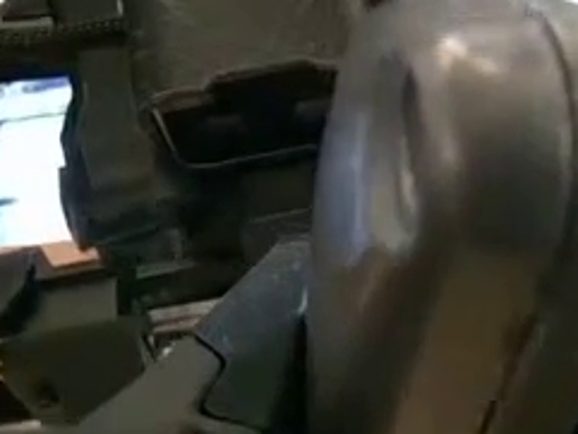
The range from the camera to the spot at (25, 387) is 18cm.
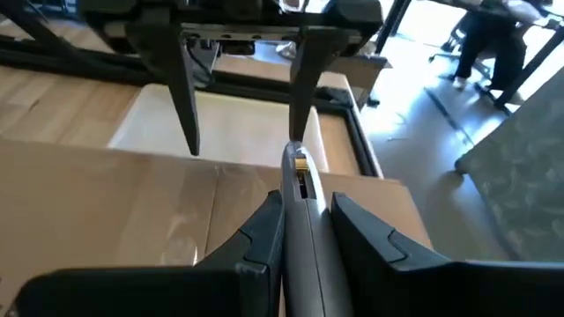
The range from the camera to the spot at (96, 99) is 48cm.
